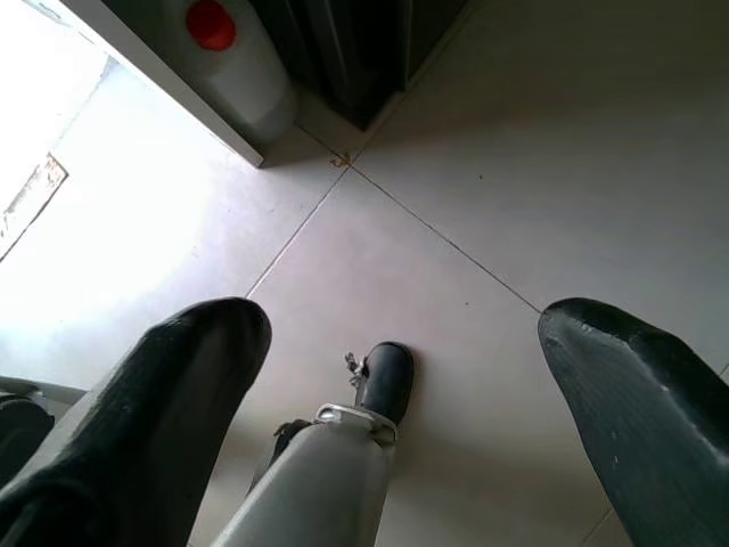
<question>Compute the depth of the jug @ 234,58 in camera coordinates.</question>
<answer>51.8 centimeters</answer>
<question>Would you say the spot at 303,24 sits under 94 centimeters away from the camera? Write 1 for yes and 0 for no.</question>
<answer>1</answer>
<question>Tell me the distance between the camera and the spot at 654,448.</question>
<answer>6.7 centimeters</answer>
